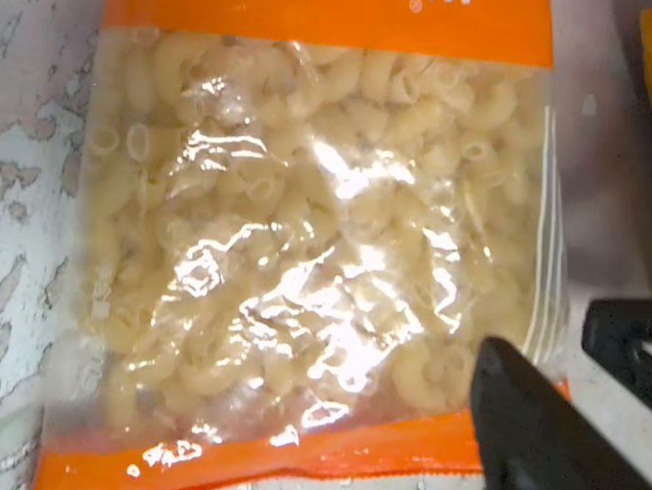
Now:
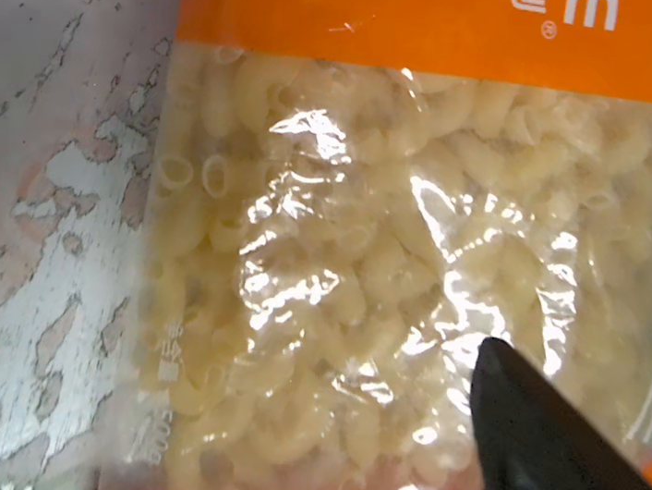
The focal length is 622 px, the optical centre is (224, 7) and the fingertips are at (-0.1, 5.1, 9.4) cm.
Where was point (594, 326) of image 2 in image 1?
[476, 260]
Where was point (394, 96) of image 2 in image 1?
[291, 68]
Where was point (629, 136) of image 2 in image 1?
[497, 94]
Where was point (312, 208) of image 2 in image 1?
[223, 165]
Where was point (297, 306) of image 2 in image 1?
[215, 252]
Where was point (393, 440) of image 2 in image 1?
[304, 366]
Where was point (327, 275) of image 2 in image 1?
[241, 225]
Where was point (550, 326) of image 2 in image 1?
[437, 260]
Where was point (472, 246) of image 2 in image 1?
[363, 192]
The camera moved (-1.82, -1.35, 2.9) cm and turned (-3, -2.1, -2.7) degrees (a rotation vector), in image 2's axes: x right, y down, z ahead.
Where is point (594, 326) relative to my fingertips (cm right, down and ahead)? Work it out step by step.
Match in image 1: (476, 260)
Lens distortion: small
Without the rotation = (476, 260) rotated by (3, 2.1, 2.7) degrees = (486, 238)
Disparity in x = 486 - 594 = -108 px
Pixels from centre = 486 - 224 = 262 px
Depth = (focal length * move right - pixels from centre * move ahead) / disparity = (622 * (-1.82) - 262 * 2.9) / (-108) = (-1132.04 - 759.8) / (-108) = -1891.84 / (-108) = 17.5 cm
Right of the camera: about 10.5 cm
Down from the camera: about 8.3 cm
From the fingertips = (right, down, depth) - fingertips = (10.5, 8.3, 17.5) - (-0.1, 5.1, 9.4) = (10.6, 3.2, 8.1) cm
Between the fingers? no
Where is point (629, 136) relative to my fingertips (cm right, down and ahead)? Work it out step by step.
Match in image 1: (497, 94)
Lens distortion: small
Without the rotation = (497, 94) rotated by (3, 2.1, 2.7) degrees = (519, 76)
Disparity in x = 519 - 629 = -110 px
Pixels from centre = 519 - 224 = 295 px
Depth = (focal length * move right - pixels from centre * move ahead) / disparity = (622 * (-1.82) - 295 * 2.9) / (-110) = (-1132.04 - 855.5) / (-110) = -1987.54 / (-110) = 18.1 cm
Right of the camera: about 11.8 cm
Down from the camera: about 3.5 cm
From the fingertips = (right, down, depth) - fingertips = (11.8, 3.5, 18.1) - (-0.1, 5.1, 9.4) = (11.9, -1.6, 8.7) cm
Between the fingers? no
